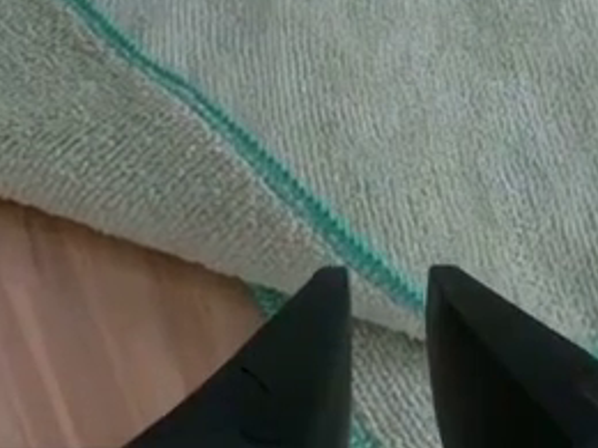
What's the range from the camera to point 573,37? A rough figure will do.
Approximately 8 inches.
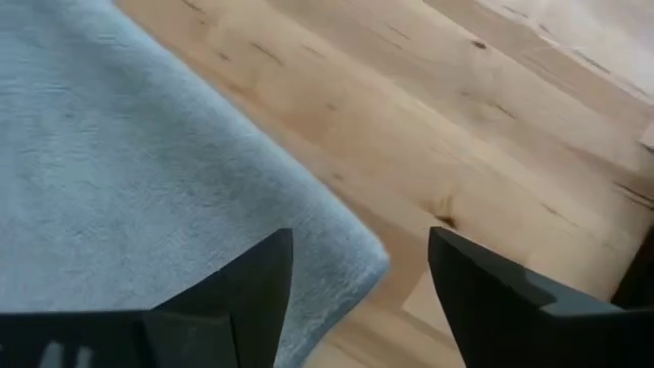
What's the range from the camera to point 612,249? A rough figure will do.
Approximately 7 inches.
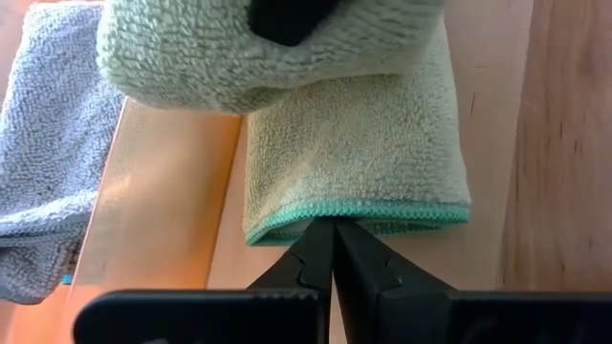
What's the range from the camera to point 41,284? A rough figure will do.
Approximately 6 inches.
